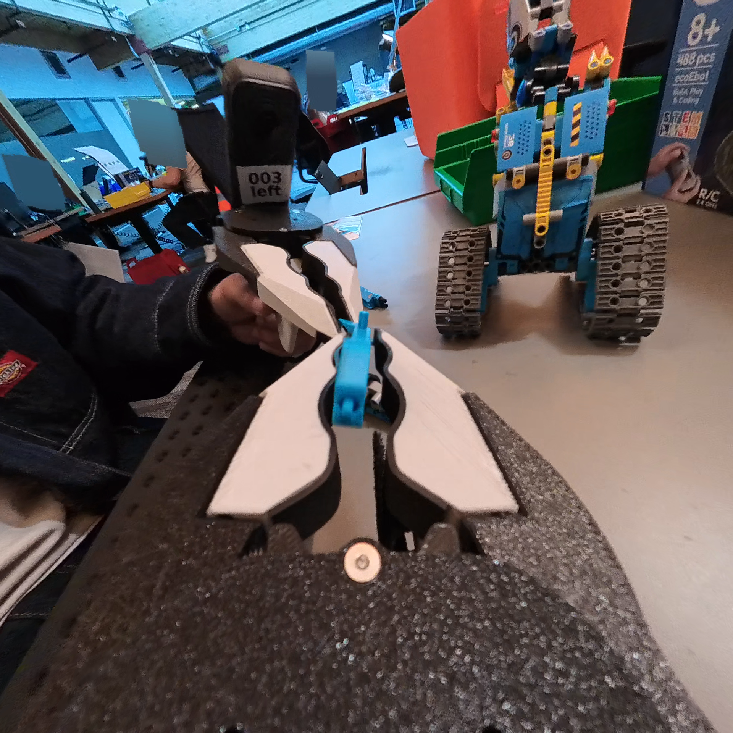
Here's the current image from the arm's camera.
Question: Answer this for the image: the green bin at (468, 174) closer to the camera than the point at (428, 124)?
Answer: yes

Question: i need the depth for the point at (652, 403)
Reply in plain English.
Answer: From where the picture was taken, the point at (652, 403) is about 7.8 inches away.

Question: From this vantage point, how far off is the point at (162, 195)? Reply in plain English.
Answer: The camera sees the point at (162, 195) at a depth of 102.4 inches.

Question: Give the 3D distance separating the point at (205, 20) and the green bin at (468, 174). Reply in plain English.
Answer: The segment joining the point at (205, 20) and the green bin at (468, 174) has a length of 288.9 inches.

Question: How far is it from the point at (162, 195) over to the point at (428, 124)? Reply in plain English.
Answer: A straight line from the point at (162, 195) to the point at (428, 124) would be 109.6 inches long.

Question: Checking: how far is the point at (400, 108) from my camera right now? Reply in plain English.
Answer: In camera coordinates, the point at (400, 108) has a depth of 95.7 inches.

